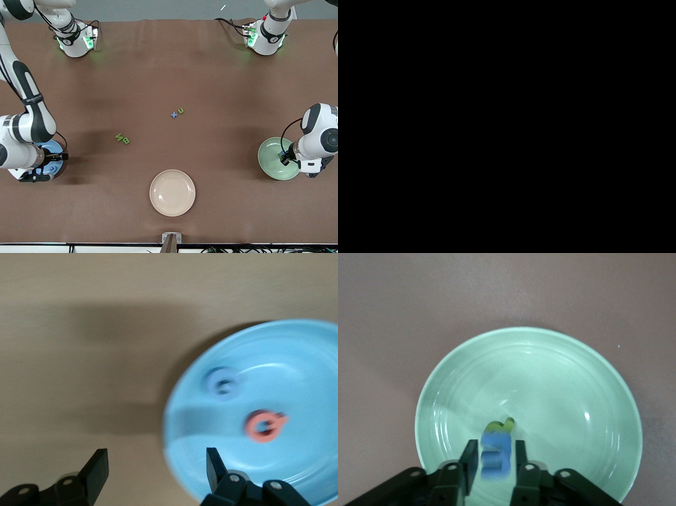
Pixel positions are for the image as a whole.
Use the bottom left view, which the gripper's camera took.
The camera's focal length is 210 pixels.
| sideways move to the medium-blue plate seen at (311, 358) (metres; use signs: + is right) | 0.134 |
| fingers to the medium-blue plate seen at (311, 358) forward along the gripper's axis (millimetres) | 20 |
